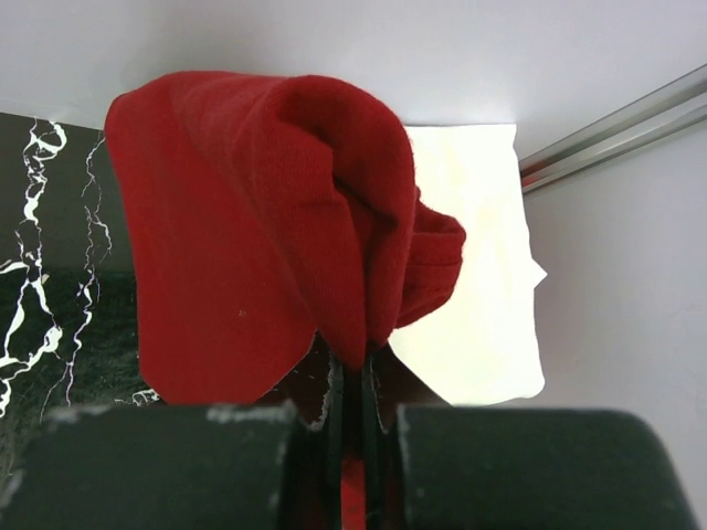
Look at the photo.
Estimate how far the spot at column 682, row 440 lies from the spot at column 331, row 199 in the physical scene.
Answer: Estimated: 33.8cm.
depth check: the spot at column 331, row 199 vs the spot at column 429, row 151, which is farther
Answer: The farther one is the spot at column 429, row 151.
Does the spot at column 320, row 356 fall at a range of less than 7cm from the camera? (yes/no)
Answer: No
Find the distance between the spot at column 682, row 440 and the camera.
Answer: It's roughly 30.1cm from the lens.
what is distance of the spot at column 422, row 359 to the camera
Answer: Its depth is about 30.9cm.
Tell me how far into the scene the spot at column 289, row 66 sits, measured from the camera.
Answer: Close to 29.7cm.
Report the depth value at the spot at column 556, row 106.
Answer: 33.7cm or so.
